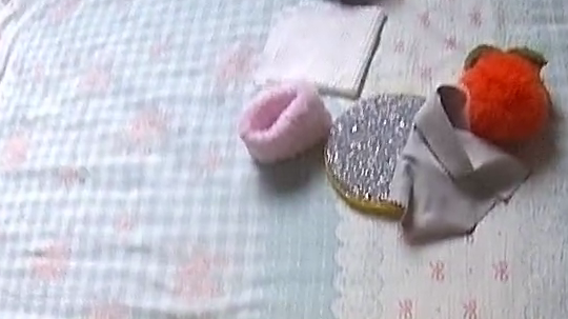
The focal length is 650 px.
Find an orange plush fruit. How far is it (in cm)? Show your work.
Position in the image: (509, 105)
Opposite edges: (500, 50), (512, 144)
Size in the image = √((512 − 500)² + (144 − 50)²) = 95 px
Real size ≈ 7.4 cm
Depth = focal length × real size ÷ size in the image = 650 × 7.4 ÷ 95 = 50.6 cm
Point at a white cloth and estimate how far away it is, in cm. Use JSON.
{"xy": [322, 43], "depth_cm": 60.1}
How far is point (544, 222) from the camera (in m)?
0.484
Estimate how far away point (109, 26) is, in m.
0.682
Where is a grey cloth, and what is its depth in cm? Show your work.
Position in the image: (450, 177)
Opposite edges: (409, 134), (483, 217)
Size in the image = √((483 − 409)² + (217 − 134)²) = 111 px
Real size ≈ 8.9 cm
Depth = focal length × real size ÷ size in the image = 650 × 8.9 ÷ 111 = 52.1 cm
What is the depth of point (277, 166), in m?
0.556
